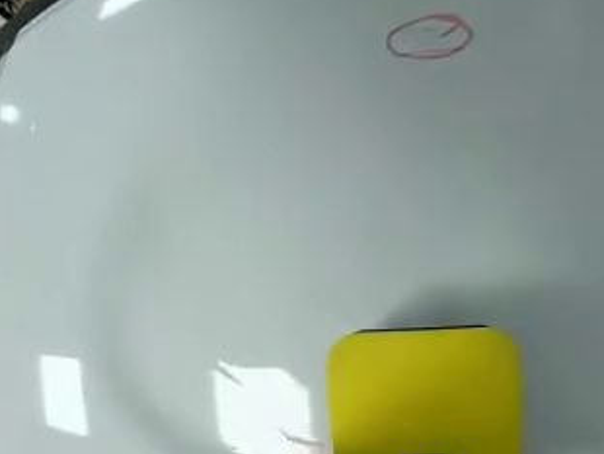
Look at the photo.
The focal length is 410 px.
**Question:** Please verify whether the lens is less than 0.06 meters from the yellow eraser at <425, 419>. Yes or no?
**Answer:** No

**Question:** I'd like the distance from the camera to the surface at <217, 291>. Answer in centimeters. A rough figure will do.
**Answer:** 16

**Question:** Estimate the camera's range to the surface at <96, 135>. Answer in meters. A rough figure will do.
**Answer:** 0.21

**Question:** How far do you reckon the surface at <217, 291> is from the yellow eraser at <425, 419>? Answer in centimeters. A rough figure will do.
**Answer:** 10

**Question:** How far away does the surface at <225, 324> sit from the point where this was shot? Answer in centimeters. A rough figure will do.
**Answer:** 15

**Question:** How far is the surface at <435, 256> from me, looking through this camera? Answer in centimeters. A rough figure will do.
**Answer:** 13

